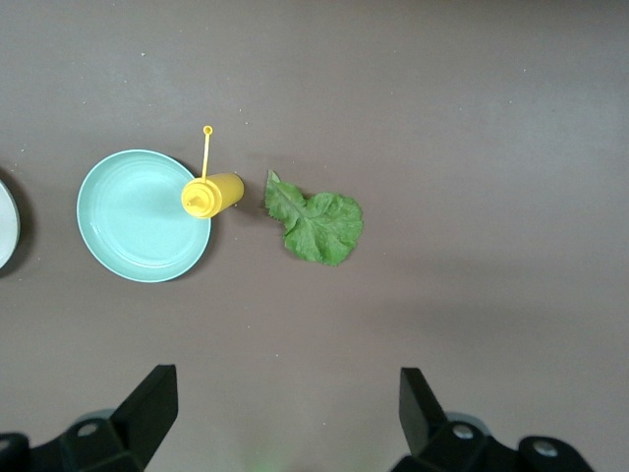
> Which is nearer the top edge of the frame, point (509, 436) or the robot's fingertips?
The robot's fingertips
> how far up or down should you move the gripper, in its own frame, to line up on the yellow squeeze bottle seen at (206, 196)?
Up by 7.5 cm
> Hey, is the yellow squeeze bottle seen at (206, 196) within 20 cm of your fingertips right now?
No
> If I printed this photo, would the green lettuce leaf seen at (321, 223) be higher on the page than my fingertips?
Yes
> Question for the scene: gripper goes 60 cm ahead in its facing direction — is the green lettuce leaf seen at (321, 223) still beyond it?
No
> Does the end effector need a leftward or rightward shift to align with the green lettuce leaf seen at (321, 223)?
Right
